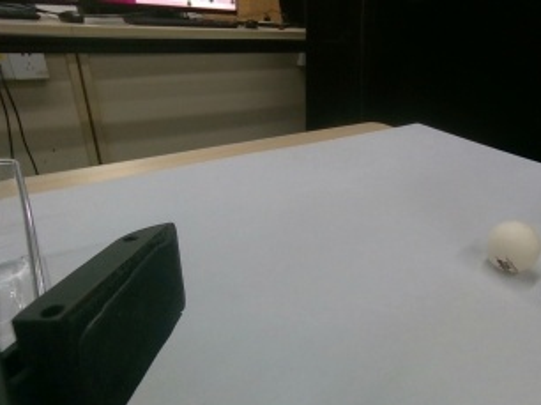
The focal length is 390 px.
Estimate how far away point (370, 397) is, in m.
0.20
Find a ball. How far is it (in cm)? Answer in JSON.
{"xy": [513, 246], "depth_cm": 28.2}
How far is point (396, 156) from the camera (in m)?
0.52
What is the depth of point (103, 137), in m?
1.42
